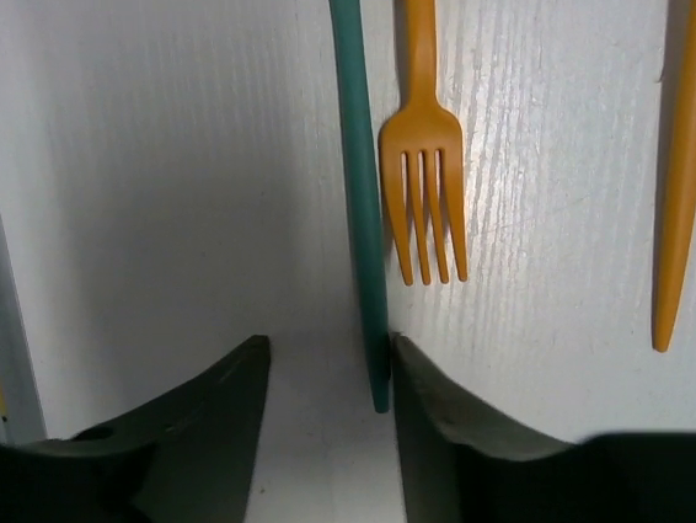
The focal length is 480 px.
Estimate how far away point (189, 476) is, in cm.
7.9
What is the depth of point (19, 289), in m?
0.14
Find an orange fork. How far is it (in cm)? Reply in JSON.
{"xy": [423, 153], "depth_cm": 13.4}
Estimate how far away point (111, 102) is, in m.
0.13
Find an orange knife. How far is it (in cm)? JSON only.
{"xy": [681, 176], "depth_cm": 13.4}
